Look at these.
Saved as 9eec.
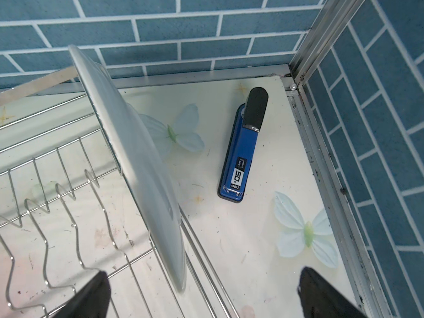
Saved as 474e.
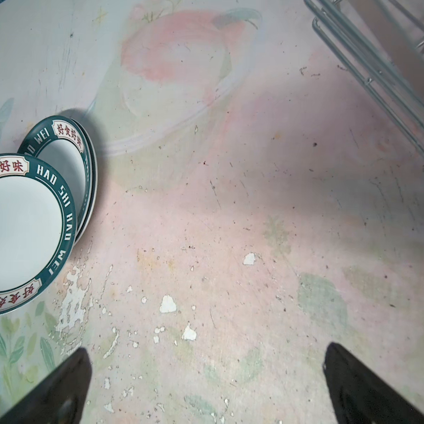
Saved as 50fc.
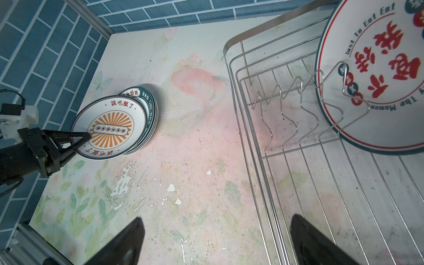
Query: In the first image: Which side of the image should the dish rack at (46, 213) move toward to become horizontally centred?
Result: right
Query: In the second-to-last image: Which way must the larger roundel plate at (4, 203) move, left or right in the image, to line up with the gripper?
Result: right
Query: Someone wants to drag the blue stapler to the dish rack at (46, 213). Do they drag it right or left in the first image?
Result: left
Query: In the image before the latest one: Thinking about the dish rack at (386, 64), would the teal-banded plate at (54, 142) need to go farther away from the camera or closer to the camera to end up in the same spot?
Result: closer
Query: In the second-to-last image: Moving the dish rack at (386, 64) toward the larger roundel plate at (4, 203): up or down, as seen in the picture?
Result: down
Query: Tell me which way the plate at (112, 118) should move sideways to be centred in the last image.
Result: right
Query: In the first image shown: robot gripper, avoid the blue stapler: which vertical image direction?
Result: down
